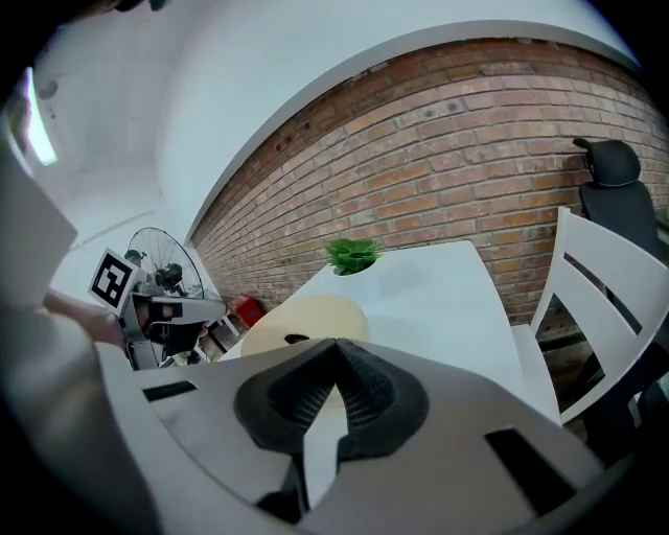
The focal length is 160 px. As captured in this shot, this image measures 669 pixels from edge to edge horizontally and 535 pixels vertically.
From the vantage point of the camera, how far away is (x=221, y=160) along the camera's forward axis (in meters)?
0.697

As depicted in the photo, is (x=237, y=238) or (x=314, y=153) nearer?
(x=314, y=153)

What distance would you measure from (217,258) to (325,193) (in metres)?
1.626

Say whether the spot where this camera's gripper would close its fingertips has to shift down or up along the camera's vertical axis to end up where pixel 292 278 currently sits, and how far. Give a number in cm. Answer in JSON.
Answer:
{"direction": "down", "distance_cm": 4.5}

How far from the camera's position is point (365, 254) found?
33.7 cm

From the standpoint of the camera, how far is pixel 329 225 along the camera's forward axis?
2.380ft

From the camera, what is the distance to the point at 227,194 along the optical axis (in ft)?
3.270

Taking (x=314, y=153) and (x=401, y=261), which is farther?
(x=314, y=153)

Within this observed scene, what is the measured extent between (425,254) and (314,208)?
0.522 meters

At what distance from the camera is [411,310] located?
11.66 inches

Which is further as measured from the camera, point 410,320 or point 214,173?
point 214,173

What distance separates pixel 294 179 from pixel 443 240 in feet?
2.323

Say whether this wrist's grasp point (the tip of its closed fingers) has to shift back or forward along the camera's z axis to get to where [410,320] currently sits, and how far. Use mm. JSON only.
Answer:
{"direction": "forward", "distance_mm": 169}

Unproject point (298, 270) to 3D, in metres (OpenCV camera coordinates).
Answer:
(-0.235, 0.039, 0.971)

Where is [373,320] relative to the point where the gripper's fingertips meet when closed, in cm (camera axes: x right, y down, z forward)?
(8.6, 6.5, 21.0)

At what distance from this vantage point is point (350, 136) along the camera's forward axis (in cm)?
50.3

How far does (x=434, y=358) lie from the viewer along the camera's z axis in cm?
18.8

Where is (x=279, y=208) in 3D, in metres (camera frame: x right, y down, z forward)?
(-0.312, -0.308, 0.822)

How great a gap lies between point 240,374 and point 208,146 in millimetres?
1274

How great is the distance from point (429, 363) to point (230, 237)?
1.539 m

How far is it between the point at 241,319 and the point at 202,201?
1084 millimetres

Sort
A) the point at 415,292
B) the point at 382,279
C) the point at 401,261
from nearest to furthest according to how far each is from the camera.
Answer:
the point at 415,292 < the point at 382,279 < the point at 401,261

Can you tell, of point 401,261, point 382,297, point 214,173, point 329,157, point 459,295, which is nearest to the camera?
point 459,295

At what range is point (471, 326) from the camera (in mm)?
201

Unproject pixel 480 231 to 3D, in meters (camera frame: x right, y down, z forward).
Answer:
(0.514, -0.116, 0.442)

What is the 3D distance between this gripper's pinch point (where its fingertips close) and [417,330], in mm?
215

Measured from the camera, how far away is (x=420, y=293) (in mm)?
331
